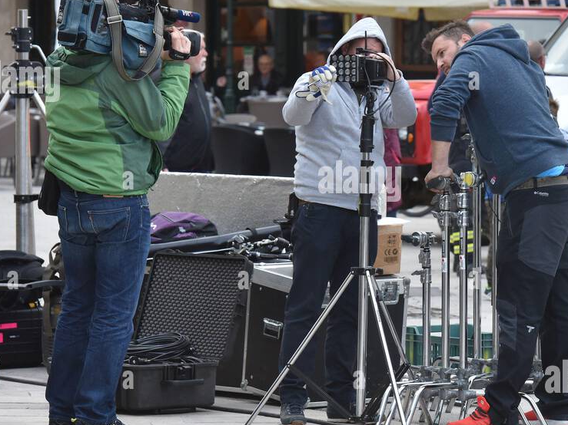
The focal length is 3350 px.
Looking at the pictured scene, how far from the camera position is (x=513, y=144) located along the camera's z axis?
14.7 m

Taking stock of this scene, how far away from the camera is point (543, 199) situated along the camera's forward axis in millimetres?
14642

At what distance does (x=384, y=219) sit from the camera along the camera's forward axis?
17.3 meters

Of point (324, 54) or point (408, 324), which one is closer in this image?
point (408, 324)

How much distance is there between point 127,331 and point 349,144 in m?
1.64

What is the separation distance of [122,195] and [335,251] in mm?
1636

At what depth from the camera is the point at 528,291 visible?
14.5 meters

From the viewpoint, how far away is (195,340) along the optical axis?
1675cm

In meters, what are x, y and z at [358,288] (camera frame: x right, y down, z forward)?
(0.33, 0.34, 14.95)

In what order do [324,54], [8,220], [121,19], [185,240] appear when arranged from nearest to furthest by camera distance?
1. [121,19]
2. [185,240]
3. [8,220]
4. [324,54]

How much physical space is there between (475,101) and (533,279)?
2.72 feet

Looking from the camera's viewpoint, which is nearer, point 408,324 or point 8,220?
point 408,324

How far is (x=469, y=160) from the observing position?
65.3 feet

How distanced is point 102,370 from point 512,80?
2.31 m

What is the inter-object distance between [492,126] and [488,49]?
345mm

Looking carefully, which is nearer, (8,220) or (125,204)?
(125,204)

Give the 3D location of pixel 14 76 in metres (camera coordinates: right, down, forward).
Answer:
(-1.56, -0.79, 19.48)

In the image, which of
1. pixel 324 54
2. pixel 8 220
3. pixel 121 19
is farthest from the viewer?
pixel 324 54

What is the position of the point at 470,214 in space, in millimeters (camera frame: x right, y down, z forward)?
(1068, 11, 19231)

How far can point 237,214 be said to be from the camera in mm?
19245

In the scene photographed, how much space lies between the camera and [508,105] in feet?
48.1

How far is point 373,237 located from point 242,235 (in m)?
3.16

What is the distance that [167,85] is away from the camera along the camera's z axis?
1388cm
